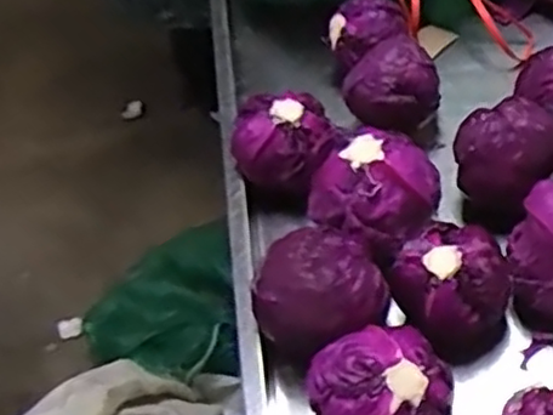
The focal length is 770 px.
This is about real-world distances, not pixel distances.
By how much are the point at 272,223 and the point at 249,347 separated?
0.188m

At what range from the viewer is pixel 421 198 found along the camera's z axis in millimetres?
765

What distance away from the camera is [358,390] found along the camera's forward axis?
0.611 meters

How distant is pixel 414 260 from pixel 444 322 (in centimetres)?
6.3

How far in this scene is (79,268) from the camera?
1.946 metres

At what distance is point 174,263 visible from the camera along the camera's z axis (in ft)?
5.604

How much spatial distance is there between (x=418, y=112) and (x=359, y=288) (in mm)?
269

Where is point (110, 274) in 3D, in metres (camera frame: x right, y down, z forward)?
(-0.377, 0.164, 1.957)

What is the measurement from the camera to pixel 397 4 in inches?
37.01

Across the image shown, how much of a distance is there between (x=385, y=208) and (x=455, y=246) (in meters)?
0.092

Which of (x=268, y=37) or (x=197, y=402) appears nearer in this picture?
(x=268, y=37)

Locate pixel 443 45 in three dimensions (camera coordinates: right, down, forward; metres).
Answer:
(0.213, -0.207, 0.993)

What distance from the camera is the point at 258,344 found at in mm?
738

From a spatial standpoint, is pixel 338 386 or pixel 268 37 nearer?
pixel 338 386

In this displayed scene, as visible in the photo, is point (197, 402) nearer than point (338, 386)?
No

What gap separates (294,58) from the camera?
3.466 feet

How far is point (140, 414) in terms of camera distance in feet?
4.376

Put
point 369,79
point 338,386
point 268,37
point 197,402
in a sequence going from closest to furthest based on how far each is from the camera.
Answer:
point 338,386, point 369,79, point 268,37, point 197,402

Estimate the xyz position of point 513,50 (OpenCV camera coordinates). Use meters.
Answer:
(0.295, -0.199, 0.954)

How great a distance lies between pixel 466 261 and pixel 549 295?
0.283ft

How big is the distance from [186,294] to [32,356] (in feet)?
1.426

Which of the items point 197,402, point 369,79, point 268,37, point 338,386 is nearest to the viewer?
point 338,386

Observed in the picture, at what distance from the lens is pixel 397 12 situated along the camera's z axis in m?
0.935
